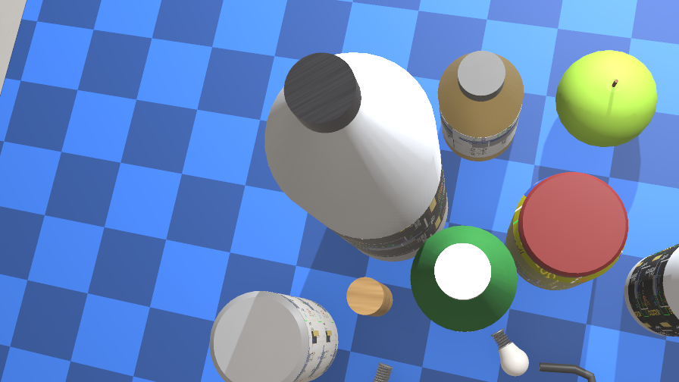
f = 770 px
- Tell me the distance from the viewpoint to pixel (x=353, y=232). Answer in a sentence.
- That's 16.8 inches.
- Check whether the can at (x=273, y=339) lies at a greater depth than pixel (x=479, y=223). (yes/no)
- no
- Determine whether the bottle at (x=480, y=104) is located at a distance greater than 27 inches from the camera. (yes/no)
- no
